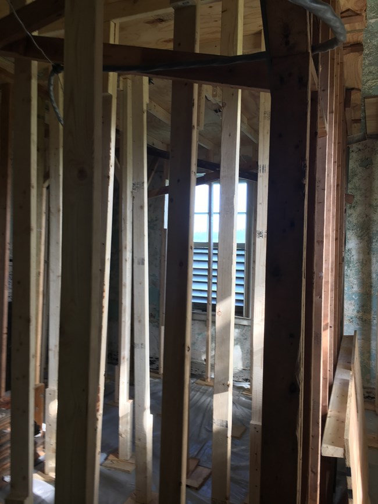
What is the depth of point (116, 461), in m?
2.918
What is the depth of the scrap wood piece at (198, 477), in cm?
282.6
